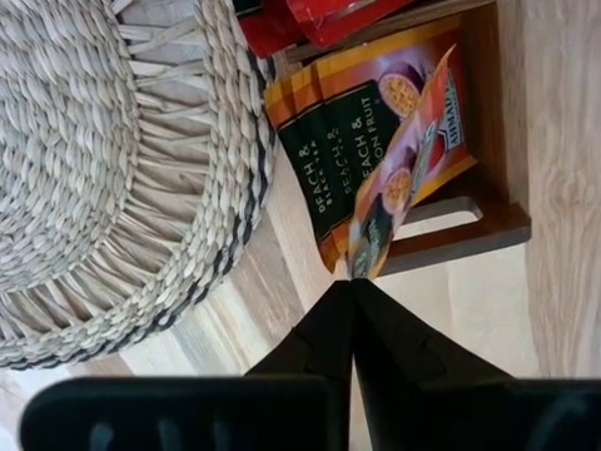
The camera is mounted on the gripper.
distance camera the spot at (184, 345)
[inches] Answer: 10.6 in, roughly.
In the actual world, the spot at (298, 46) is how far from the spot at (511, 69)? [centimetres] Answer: 7.2 cm
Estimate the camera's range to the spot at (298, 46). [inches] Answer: Maybe 4.8 in.
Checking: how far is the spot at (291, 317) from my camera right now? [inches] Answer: Maybe 10.0 in.
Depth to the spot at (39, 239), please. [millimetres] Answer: 228 mm, roughly.
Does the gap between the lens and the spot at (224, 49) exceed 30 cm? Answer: no
